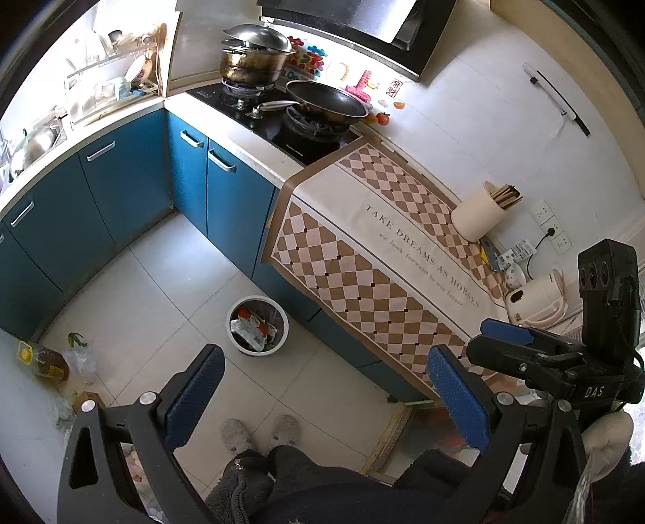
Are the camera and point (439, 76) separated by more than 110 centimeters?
no
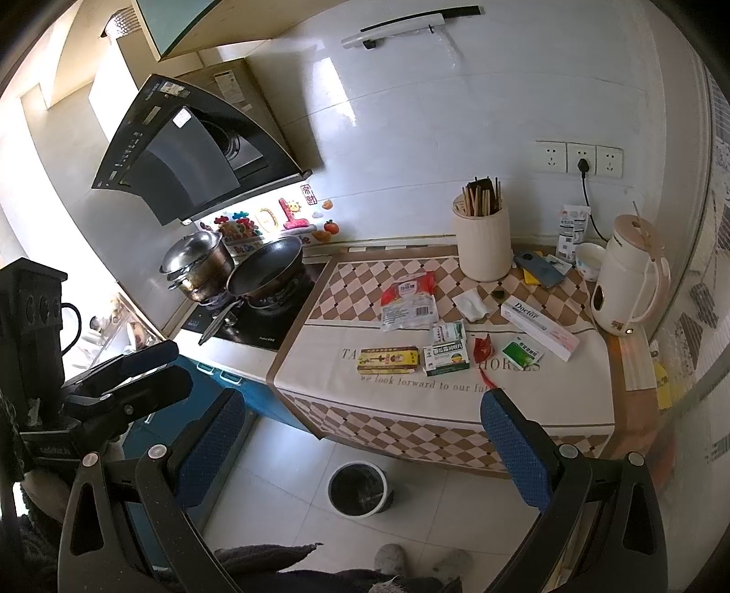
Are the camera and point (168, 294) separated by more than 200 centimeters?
no
